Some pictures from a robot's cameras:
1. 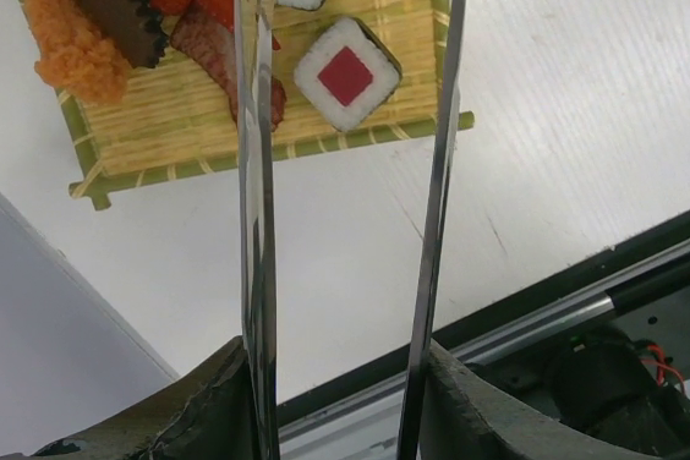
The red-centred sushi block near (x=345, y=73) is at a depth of 25.3 cm.
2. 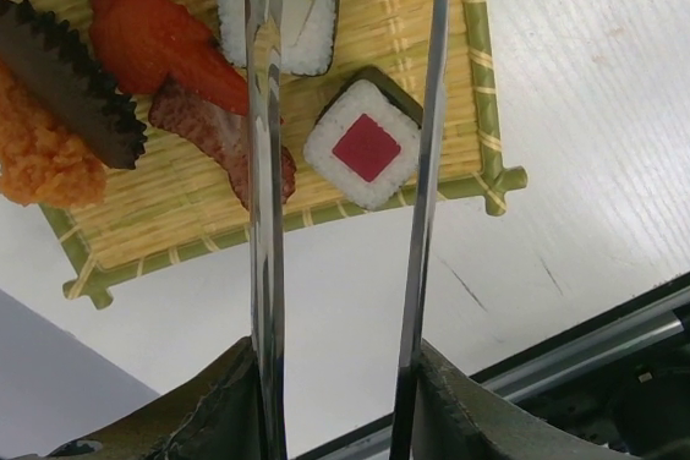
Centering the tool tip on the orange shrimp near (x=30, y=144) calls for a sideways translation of 11.9 cm left.
